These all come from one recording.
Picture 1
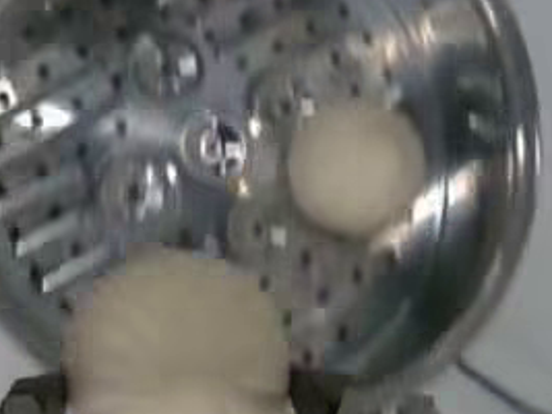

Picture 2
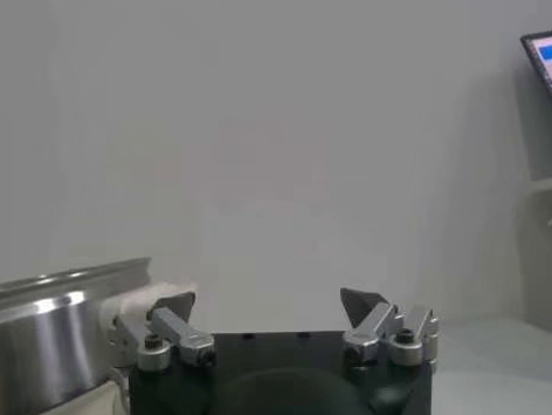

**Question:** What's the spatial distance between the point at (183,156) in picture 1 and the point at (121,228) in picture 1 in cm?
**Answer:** 5.4 centimetres

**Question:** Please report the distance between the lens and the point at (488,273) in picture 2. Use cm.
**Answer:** 65.1 centimetres

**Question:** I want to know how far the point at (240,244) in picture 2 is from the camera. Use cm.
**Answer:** 65.0 centimetres

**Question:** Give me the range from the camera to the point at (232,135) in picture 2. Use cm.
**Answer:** 65.2 centimetres

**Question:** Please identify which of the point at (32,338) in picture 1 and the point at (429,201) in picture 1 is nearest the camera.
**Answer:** the point at (32,338) in picture 1

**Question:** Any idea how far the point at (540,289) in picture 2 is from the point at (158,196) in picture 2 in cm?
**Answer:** 65.7 centimetres

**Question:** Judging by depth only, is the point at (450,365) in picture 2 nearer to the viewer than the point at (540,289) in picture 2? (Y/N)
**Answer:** Y

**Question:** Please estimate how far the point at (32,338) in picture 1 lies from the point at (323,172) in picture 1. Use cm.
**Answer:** 17.7 centimetres

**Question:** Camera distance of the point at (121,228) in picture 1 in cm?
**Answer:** 36.3 centimetres

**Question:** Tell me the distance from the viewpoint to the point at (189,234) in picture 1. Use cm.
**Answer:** 37.4 centimetres

